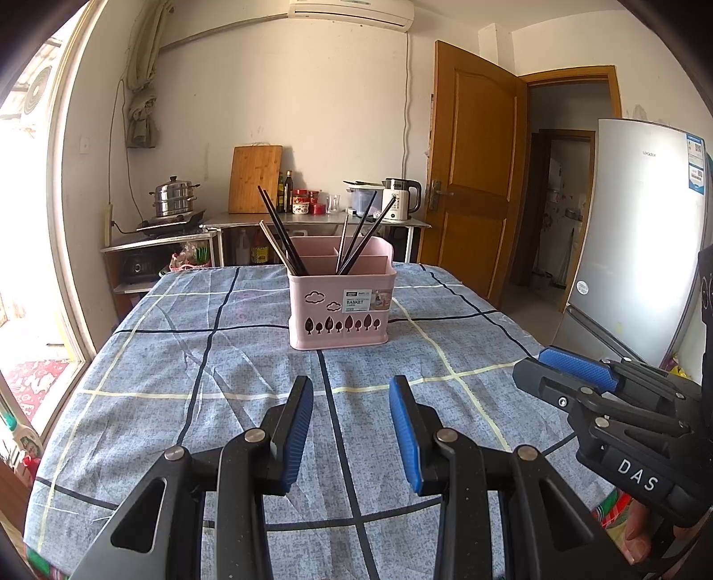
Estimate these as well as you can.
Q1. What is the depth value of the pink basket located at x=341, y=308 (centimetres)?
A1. 37.5 cm

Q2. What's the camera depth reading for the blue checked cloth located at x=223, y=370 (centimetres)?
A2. 32.0 cm

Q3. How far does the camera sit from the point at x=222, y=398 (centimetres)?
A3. 28.0 cm

